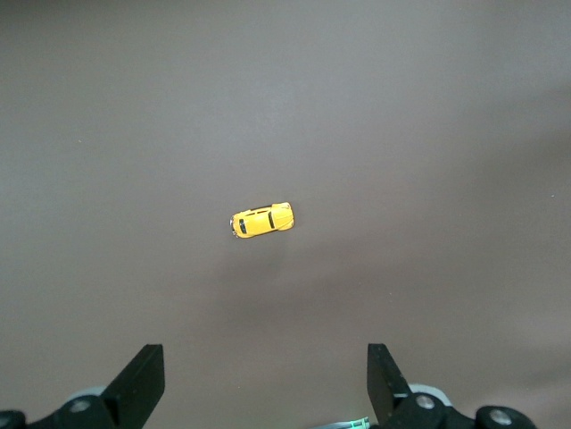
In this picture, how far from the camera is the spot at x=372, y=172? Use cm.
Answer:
61.0 cm, roughly.
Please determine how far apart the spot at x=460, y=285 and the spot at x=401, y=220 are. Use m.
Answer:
About 0.172 m.
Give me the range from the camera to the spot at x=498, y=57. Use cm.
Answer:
It's about 58.3 cm away.
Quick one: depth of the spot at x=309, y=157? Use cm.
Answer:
Estimated at 60.4 cm.
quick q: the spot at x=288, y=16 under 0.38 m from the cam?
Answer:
No.
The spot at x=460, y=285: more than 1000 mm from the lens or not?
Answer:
No.
